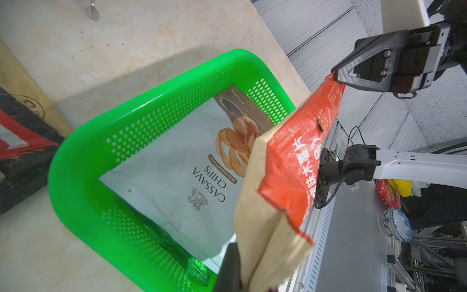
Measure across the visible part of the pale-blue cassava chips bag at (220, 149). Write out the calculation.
Real size ≈ 25.6 cm
Edge pixels: (159, 225), (256, 105)
Size in the image = √((256 − 159)² + (225 − 105)²) = 154 px
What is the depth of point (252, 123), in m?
0.310
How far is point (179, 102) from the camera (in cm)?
23.1
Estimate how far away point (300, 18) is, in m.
0.570
